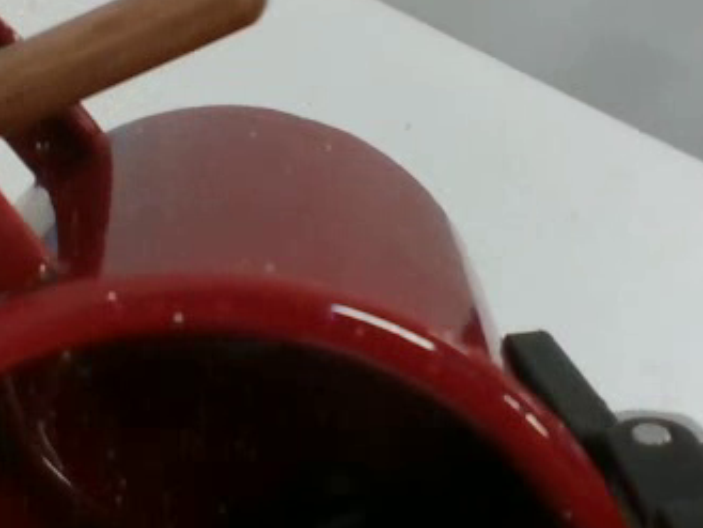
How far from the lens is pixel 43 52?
15.3cm

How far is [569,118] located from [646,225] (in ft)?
0.212

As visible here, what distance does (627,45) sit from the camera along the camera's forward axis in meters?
1.075

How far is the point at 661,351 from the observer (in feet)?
1.719

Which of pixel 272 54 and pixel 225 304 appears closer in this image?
pixel 225 304

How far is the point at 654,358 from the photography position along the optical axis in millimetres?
521

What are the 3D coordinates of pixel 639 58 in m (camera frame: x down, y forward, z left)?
(-0.170, 1.081, -0.238)

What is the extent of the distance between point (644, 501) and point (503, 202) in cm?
42.4

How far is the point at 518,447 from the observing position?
5.09 inches

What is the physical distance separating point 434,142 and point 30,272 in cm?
44.0

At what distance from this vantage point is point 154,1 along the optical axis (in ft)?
0.503

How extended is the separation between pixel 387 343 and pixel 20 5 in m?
0.468

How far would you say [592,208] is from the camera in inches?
22.30

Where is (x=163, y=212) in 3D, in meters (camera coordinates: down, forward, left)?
(-0.006, 0.147, 0.021)

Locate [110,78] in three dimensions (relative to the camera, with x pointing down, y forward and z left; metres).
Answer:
(-0.023, 0.155, 0.029)

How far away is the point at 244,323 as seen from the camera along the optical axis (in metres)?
0.123

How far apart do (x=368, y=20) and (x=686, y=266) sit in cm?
18.3

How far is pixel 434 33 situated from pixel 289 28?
71mm

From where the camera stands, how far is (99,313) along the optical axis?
12.3cm
